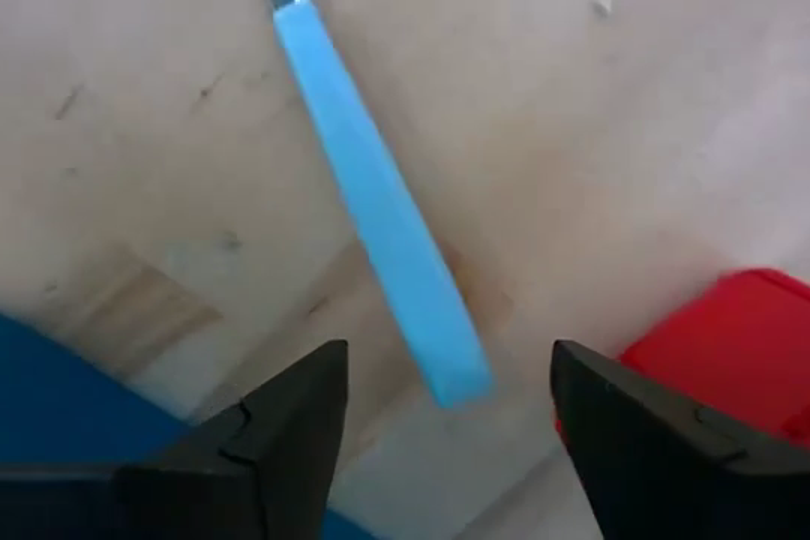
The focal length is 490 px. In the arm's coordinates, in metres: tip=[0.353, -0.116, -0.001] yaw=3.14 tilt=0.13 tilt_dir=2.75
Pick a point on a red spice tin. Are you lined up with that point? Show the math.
Red spice tin: pixel (743, 353)
Spot straight below the gripper: (454, 359)
Error right in the picture ≈ 0.062 m
Error up in the picture ≈ 0.003 m
Picture right, in the arm's axes = (cos(yaw), sin(yaw)) = (cos(3.14), sin(3.14)) = (-1.000, 0.002)
Picture up, in the arm's axes = (-sin(yaw), cos(yaw)) = (-0.002, -1.000)
Move = error right × picture right + error up × picture up = 0.062 × (-1.000, 0.002) + 0.003 × (-0.002, -1.000) = (-0.062, -0.003) m
Goal = tip + move = (0.353, -0.116) + (-0.062, -0.003) = (0.291, -0.119) m
Distance to move = √((-0.062)² + (-0.003)²) = 0.062 m
Lined up (within 0.02 m)? 0.062 ≥ 0.02, so no
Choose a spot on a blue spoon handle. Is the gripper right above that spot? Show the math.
Blue spoon handle: pixel (374, 225)
Spot straight below the gripper: (454, 359)
Error right in the picture ≈ -0.016 m
Error up in the picture ≈ 0.031 m
Picture right, in the arm's axes = (cos(yaw), sin(yaw)) = (cos(3.14), sin(3.14)) = (-1.000, 0.002)
Picture up, in the arm's axes = (-sin(yaw), cos(yaw)) = (-0.002, -1.000)
Move = error right × picture right + error up × picture up = -0.016 × (-1.000, 0.002) + 0.031 × (-0.002, -1.000) = (0.016, -0.031) m
Goal = tip + move = (0.353, -0.116) + (0.016, -0.031) = (0.369, -0.147) m
Distance to move = √(0.016² + (-0.031)²) = 0.035 m
Lined up (within 0.02 m)? 0.035 ≥ 0.02, so no
